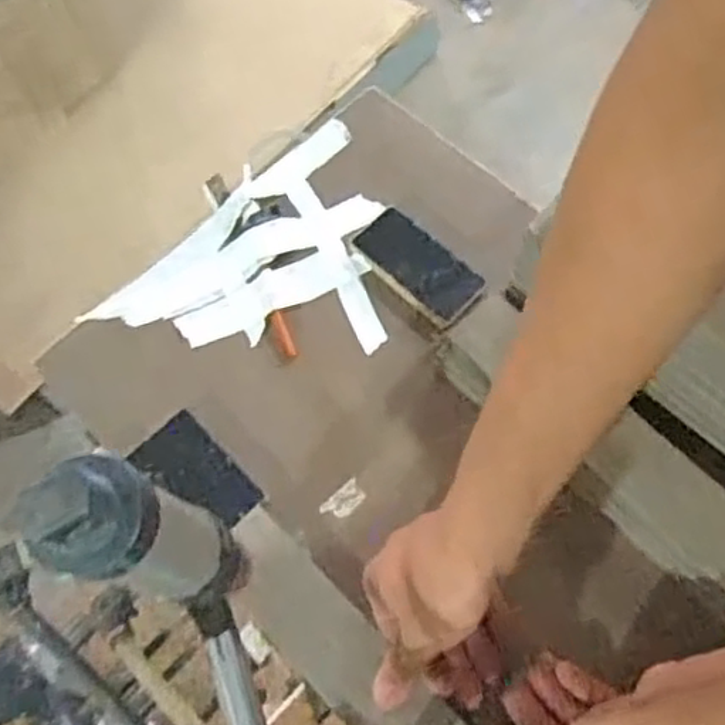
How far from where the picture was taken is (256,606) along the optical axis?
1.942ft

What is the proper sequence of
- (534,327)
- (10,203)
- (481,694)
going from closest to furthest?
(534,327) < (481,694) < (10,203)

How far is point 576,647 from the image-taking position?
1.831 ft

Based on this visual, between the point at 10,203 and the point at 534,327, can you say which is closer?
the point at 534,327

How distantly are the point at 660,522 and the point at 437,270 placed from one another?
251mm

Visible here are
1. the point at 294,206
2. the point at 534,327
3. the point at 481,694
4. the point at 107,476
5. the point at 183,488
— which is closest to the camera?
the point at 107,476

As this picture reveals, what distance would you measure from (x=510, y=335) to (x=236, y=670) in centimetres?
30.0

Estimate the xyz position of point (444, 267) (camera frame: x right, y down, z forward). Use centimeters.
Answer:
(6.6, -7.7, 67.9)

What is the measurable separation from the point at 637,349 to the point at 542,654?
0.775 ft

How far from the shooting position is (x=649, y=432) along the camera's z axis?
57.2 centimetres

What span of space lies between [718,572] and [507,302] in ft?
0.755

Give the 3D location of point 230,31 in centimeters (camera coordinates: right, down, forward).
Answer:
(-26.1, -65.7, 166.2)

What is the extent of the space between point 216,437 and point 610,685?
1.035 ft

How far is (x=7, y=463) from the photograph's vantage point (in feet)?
5.389

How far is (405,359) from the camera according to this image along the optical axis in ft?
2.217

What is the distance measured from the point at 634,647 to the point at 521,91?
57.53 inches

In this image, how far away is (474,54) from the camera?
1859 millimetres

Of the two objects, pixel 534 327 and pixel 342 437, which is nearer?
pixel 534 327

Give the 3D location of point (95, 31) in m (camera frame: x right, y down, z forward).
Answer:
(-0.497, -0.618, 1.579)

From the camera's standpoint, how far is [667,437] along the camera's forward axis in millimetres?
570

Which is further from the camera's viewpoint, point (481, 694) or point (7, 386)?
point (7, 386)

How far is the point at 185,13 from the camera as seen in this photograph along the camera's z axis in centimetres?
163.7

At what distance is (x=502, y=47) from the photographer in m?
1.869
